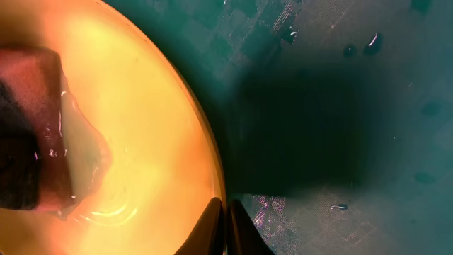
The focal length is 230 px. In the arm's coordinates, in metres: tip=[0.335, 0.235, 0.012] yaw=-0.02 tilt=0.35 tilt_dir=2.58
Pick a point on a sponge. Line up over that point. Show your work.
Sponge: at (28, 120)
Going straight down, the gripper lands at: (234, 192)
Gap right in the image: about -0.118 m
Gap up in the image: about 0.028 m
Image right, in the arm's axes = (cos(yaw), sin(yaw)) = (cos(-0.02), sin(-0.02)) = (1.000, -0.020)
Image up, in the arm's axes = (-sin(yaw), cos(yaw)) = (0.020, 1.000)
Move = gap right * image right + gap up * image up = -0.118 * (1.000, -0.020) + 0.028 * (0.020, 1.000) = (-0.117, 0.030) m
Goal = tip + move = (0.335, 0.235) + (-0.117, 0.030) = (0.218, 0.265) m
Length of the move = sqrt((-0.117)^2 + 0.030^2) = 0.121 m
Lined up before the move (within 0.02 m)? 0.121 >= 0.02, so no
